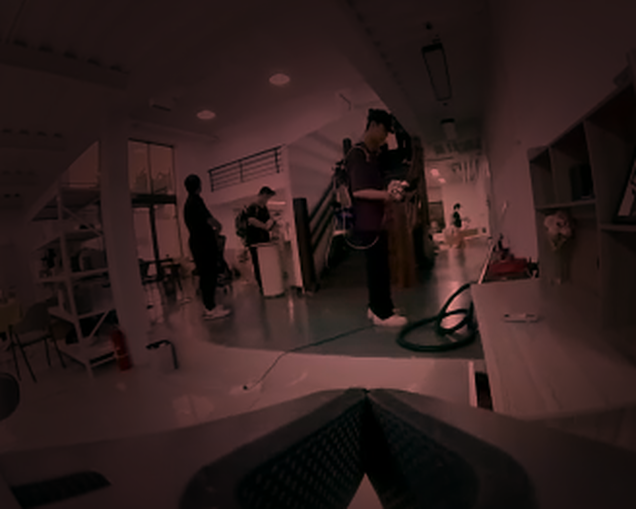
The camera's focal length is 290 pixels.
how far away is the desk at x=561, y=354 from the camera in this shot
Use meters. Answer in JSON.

{"answer_m": 0.50}

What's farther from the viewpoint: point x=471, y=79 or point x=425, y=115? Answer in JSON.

{"answer": "point x=425, y=115"}

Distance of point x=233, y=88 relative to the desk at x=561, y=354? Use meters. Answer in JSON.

{"answer_m": 4.32}

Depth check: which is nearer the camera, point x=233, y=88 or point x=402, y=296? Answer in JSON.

{"answer": "point x=402, y=296"}

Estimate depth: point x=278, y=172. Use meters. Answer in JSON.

{"answer_m": 4.63}

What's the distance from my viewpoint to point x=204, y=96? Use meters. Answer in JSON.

{"answer_m": 3.75}

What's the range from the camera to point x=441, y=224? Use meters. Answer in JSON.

{"answer_m": 4.12}

